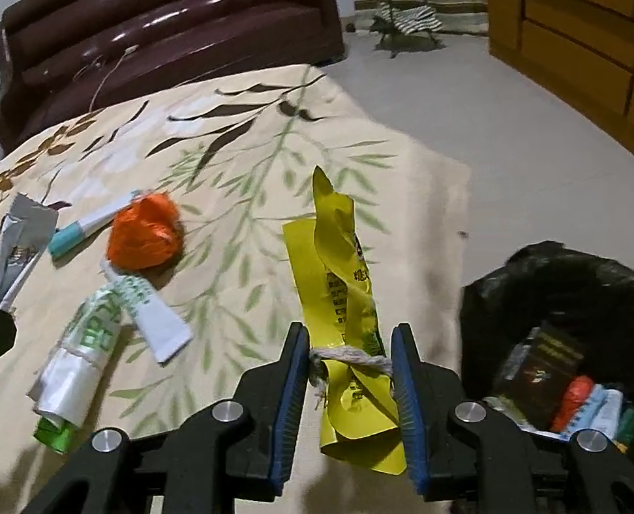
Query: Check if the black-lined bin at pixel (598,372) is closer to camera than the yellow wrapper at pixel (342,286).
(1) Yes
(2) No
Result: 2
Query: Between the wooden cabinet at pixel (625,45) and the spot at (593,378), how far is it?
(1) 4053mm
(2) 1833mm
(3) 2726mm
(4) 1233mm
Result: 4
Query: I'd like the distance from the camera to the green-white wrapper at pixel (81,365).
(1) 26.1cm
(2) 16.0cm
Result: 2
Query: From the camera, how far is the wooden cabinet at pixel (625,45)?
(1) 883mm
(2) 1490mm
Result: 1
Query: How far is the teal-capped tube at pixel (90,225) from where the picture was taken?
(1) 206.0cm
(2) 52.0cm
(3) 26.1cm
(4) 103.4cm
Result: 3
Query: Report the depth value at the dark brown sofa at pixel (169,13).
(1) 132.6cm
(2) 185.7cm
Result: 2
